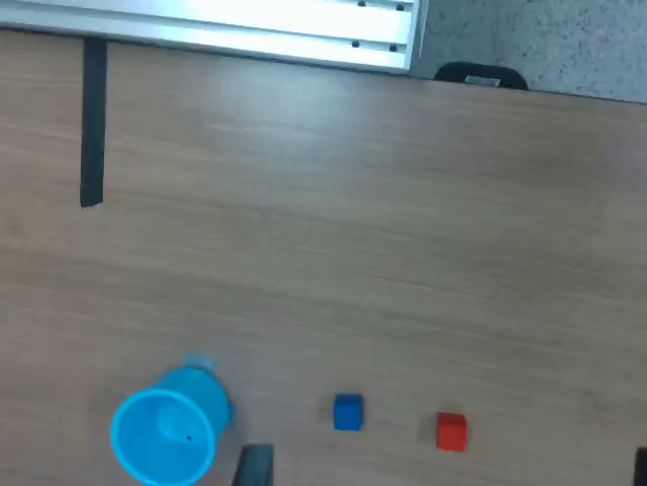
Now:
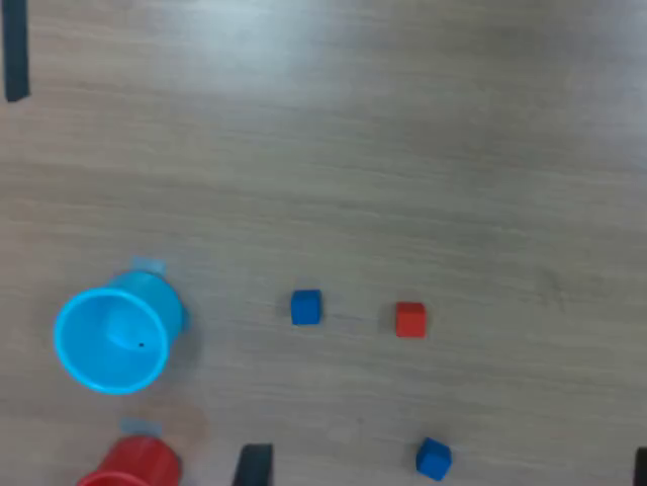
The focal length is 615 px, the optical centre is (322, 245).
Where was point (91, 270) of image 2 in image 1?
[146, 363]
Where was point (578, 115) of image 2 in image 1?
[621, 242]
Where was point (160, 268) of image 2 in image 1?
[210, 365]
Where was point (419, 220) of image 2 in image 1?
[460, 332]
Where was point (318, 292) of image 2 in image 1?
[361, 398]
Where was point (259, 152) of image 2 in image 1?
[308, 261]
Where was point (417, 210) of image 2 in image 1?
[459, 323]
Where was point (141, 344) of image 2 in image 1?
[188, 437]
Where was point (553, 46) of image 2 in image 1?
[595, 176]
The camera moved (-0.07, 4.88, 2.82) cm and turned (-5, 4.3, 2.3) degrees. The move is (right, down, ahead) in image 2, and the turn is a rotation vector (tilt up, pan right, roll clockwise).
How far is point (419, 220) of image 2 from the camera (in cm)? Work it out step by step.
Same point in image 1: (460, 332)
Lens distortion: small
Without the rotation = (460, 332) rotated by (5, -4.3, -2.3) degrees = (414, 272)
Shift in y = 272 − 220 = 52 px
Pixels from centre = 272 − 245 = 27 px
Depth = (focal length × move down − pixels from centre × move ahead) ÷ shift = (615 × 4.88 − 27 × 2.82) ÷ 52 = (3001.2 − 76.14) ÷ 52 = 2925.06 ÷ 52 = 56.3 cm
